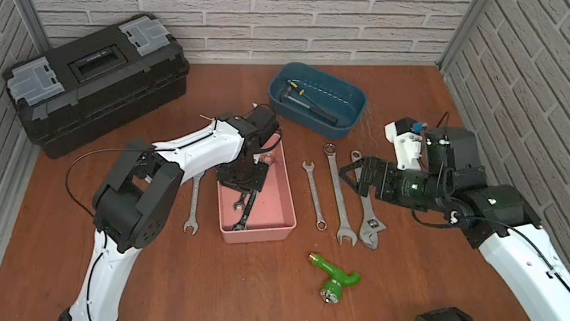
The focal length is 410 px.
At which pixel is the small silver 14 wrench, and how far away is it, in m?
(320, 223), 0.914 m
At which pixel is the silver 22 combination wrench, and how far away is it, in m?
(345, 232), 0.904 m
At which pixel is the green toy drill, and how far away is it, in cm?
(332, 290), 79.9 cm
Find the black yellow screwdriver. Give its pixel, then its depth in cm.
(291, 81), 116.0 cm
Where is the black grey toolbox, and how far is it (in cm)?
(67, 96), 92.1 cm
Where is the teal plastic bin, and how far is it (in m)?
(312, 99), 1.137 m
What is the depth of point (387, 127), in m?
0.729
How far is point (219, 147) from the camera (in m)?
0.659
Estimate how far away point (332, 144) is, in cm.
104.1
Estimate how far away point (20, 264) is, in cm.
86.5
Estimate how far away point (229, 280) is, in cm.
84.6
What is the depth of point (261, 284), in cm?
84.1
